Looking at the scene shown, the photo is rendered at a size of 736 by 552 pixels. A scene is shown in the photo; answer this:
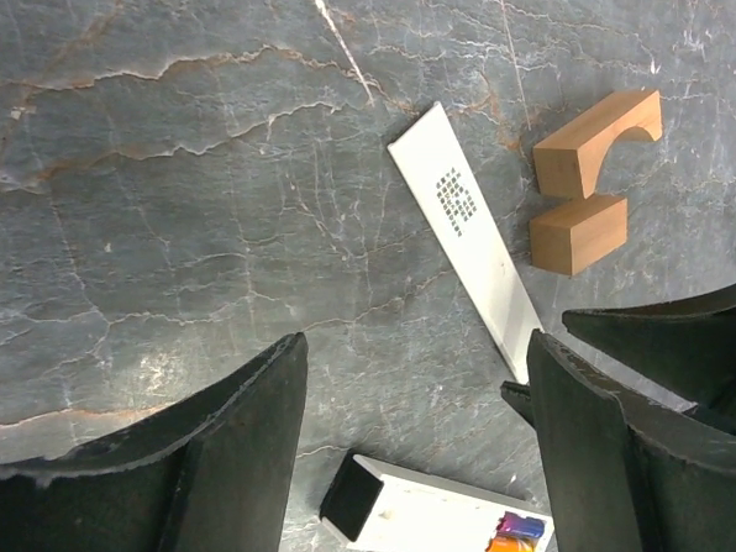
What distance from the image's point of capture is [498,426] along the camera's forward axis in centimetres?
27.2

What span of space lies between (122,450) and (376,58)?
0.498 feet

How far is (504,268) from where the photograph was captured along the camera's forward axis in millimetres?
246

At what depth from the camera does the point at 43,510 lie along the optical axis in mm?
50

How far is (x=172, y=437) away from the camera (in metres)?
0.08

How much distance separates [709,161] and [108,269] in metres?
0.39

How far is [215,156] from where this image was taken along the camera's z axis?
160 millimetres

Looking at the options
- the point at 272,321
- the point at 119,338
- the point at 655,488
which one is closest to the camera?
the point at 655,488

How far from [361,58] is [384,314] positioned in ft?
0.31

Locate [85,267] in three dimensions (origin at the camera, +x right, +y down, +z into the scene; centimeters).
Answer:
(-7.3, -0.2, 14.7)

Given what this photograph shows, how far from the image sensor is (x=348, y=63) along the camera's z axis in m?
0.18

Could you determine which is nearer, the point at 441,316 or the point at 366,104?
the point at 366,104

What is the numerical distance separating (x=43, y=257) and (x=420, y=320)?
0.13 meters

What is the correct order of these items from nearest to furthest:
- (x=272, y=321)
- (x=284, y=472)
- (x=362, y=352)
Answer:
1. (x=284, y=472)
2. (x=272, y=321)
3. (x=362, y=352)

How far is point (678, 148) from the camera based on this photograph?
1.082 ft

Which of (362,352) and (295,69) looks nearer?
(295,69)

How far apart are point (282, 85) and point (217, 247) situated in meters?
0.05

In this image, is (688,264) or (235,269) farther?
(688,264)

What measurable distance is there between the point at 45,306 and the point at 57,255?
0.045 feet

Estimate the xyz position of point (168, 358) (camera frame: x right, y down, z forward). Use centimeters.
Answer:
(-5.9, 2.5, 16.5)

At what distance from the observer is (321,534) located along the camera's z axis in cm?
21.5

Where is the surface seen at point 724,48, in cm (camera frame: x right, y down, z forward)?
(24.6, -15.8, 34.1)

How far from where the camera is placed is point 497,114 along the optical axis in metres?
0.23
